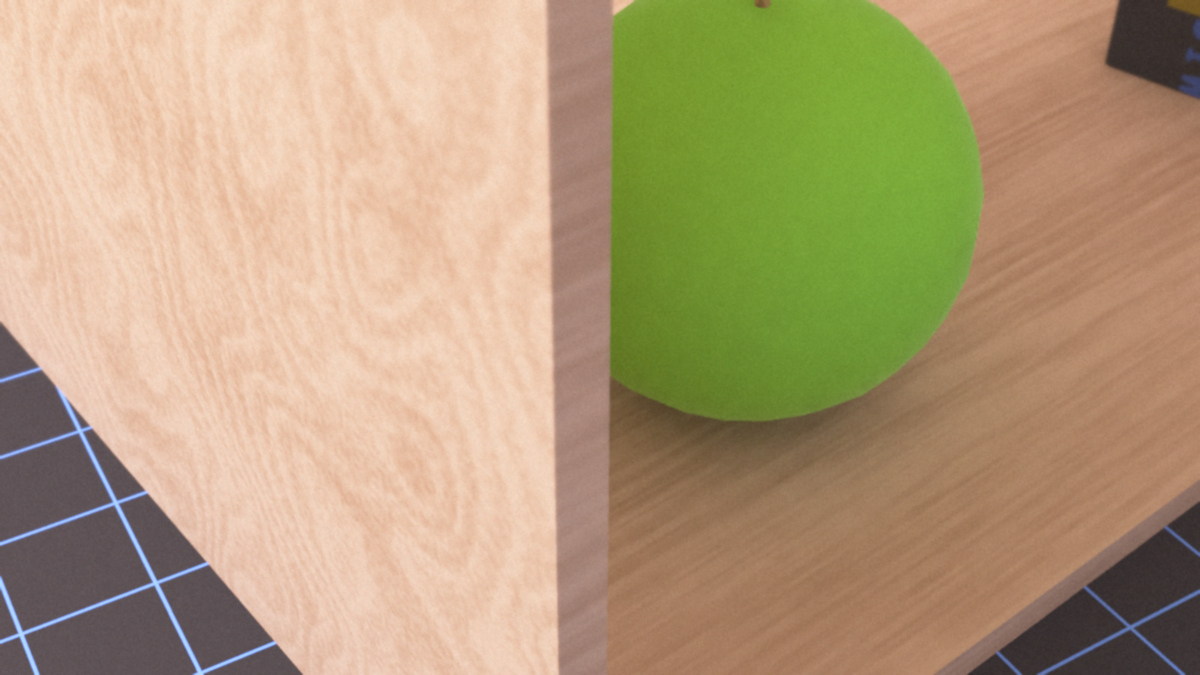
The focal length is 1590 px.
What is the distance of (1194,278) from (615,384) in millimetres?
119

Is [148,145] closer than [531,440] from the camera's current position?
No

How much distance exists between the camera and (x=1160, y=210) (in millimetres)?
333

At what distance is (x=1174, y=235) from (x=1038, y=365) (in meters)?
0.057

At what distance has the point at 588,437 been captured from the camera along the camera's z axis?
150mm

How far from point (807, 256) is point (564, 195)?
0.354ft

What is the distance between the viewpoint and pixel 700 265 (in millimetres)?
236

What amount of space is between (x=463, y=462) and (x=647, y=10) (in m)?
0.113

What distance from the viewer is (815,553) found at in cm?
25.4

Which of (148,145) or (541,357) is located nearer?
(541,357)

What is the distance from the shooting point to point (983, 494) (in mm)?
265

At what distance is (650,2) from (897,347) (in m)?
0.068

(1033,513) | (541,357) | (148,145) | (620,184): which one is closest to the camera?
(541,357)

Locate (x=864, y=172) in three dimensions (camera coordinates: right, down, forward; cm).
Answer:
(3.9, -2.4, 23.5)

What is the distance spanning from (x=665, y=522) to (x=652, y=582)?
0.044 ft

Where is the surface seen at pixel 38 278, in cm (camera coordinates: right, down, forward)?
(-9.7, -1.0, 27.6)

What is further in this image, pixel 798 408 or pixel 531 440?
pixel 798 408

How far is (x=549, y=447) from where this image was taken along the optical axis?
14.8 cm

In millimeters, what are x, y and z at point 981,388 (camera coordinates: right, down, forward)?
(69, 9, 287)

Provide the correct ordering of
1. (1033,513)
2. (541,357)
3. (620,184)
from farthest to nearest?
(1033,513), (620,184), (541,357)

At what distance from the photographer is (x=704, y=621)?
0.795ft

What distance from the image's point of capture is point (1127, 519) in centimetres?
26.0

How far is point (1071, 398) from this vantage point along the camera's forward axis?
0.934ft
